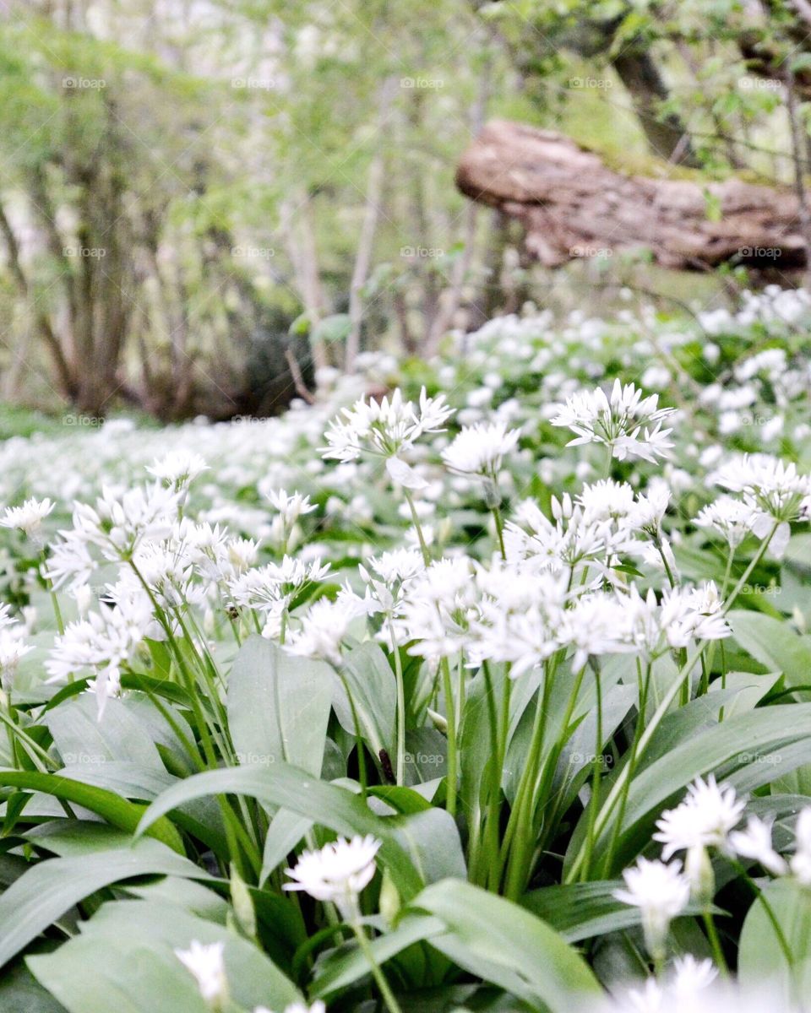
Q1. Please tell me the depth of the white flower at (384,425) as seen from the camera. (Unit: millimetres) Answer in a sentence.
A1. The white flower at (384,425) has a depth from the camera of 558 mm.

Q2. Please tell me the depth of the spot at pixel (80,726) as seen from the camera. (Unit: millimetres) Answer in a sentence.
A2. The spot at pixel (80,726) has a depth from the camera of 630 mm.

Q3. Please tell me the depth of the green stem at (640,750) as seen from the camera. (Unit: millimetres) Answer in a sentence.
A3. The green stem at (640,750) has a depth from the camera of 517 mm.

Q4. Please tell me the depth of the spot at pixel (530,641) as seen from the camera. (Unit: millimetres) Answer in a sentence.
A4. The spot at pixel (530,641) has a depth from the camera of 468 mm.

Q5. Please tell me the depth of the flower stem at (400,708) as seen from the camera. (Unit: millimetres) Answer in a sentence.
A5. The flower stem at (400,708) has a depth from the camera of 580 mm.

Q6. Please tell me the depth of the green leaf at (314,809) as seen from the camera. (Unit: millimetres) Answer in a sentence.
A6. The green leaf at (314,809) has a depth from the camera of 497 mm.

